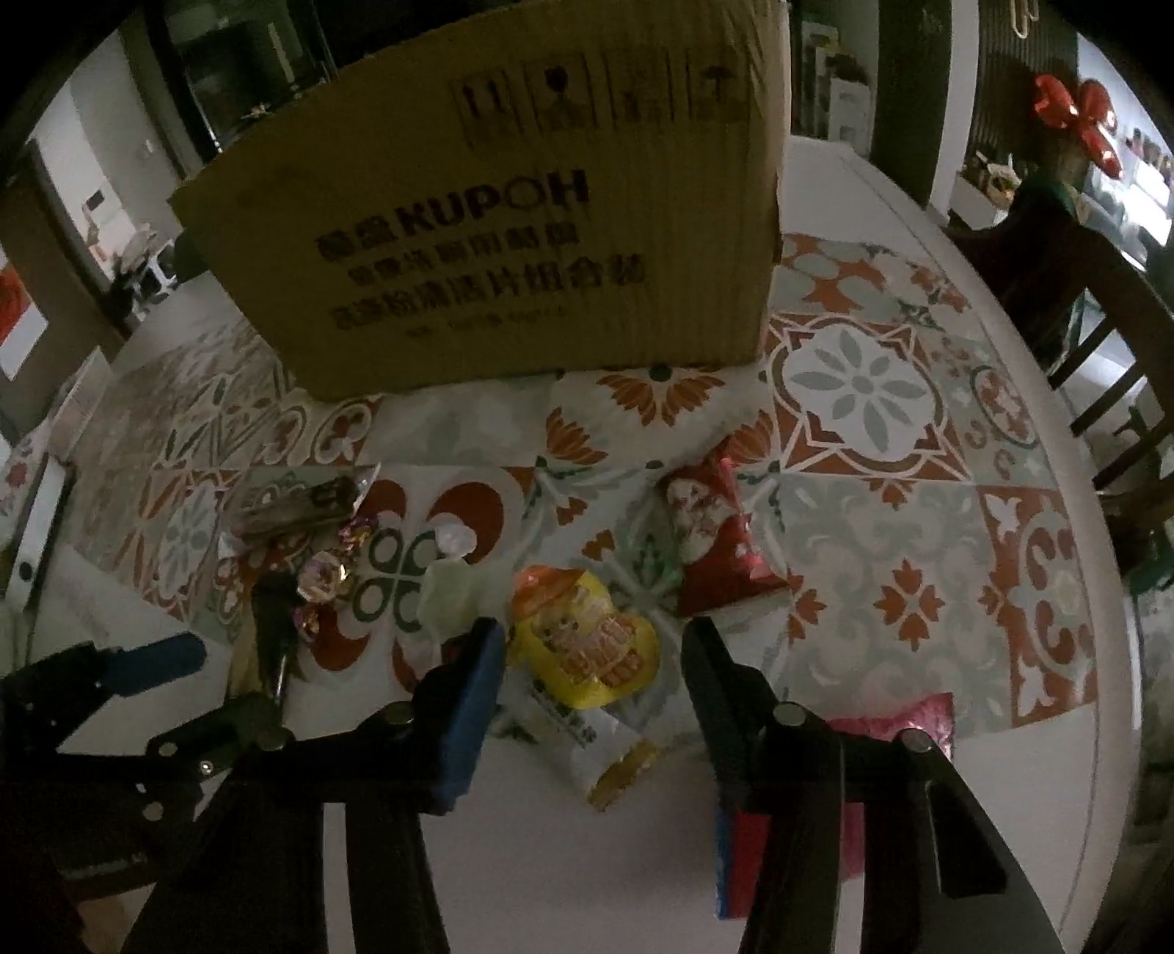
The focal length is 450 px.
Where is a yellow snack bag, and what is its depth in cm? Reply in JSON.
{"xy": [593, 654], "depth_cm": 11.8}
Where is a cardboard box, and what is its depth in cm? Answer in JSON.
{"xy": [544, 183], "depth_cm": 11.1}
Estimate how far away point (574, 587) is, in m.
0.128
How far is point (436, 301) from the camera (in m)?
0.155
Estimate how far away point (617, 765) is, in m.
0.110
